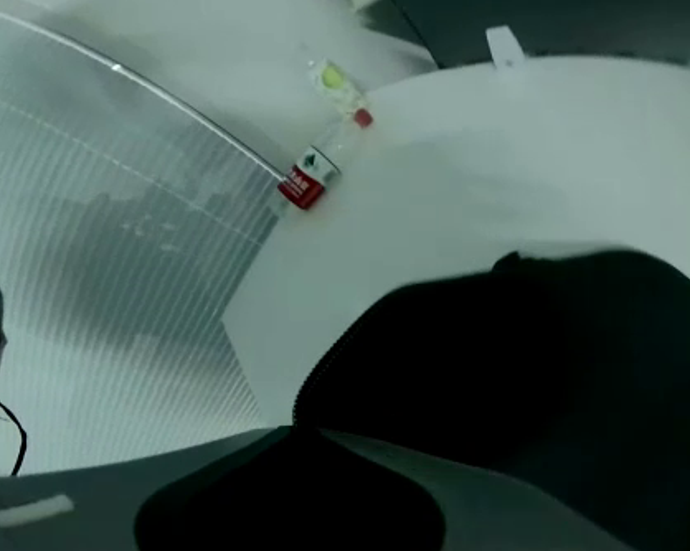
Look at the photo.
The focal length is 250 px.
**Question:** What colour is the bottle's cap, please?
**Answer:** Red

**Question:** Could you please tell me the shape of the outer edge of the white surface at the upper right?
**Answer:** Curved, like an arc

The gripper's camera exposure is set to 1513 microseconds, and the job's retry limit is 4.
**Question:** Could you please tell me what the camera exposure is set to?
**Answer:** 1513 microseconds

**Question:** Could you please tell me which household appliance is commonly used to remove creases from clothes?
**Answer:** An iron

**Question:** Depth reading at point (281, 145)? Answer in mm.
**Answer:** 486 mm

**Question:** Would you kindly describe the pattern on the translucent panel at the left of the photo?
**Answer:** It has many fine parallel lines running across it.

